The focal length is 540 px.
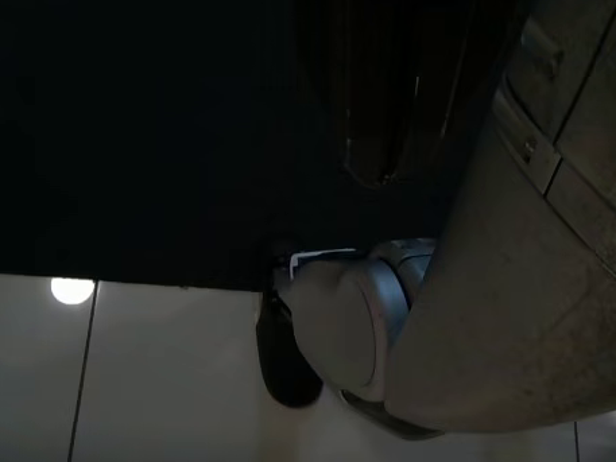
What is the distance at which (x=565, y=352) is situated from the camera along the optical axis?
14.3cm

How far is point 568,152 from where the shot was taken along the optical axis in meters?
0.122

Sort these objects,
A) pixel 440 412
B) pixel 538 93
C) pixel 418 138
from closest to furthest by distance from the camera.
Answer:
pixel 418 138 < pixel 538 93 < pixel 440 412

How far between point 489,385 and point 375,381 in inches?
3.44

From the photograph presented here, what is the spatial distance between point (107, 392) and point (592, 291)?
1.685 feet

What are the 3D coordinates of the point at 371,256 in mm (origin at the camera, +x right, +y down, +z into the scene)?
(34, 14, 284)

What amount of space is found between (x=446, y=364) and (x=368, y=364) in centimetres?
7.1

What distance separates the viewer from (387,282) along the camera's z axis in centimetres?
25.6

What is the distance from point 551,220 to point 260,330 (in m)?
0.471

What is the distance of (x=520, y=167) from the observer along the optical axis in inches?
5.38

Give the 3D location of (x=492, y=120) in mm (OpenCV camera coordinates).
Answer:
(52, -31, 148)

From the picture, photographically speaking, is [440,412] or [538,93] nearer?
[538,93]

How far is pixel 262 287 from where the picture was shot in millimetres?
602

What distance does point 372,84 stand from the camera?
7.6 centimetres

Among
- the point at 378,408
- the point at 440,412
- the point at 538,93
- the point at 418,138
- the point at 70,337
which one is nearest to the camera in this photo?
the point at 418,138

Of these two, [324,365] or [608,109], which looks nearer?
[608,109]

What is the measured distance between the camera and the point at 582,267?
127mm

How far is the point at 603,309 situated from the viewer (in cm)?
12.7

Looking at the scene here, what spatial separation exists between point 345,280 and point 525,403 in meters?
0.129

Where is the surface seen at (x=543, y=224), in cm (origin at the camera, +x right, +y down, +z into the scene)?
(6.0, -0.2, 13.4)

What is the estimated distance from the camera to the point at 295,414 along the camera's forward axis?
0.565 meters

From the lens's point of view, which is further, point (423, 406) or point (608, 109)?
point (423, 406)

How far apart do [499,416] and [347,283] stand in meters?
0.115
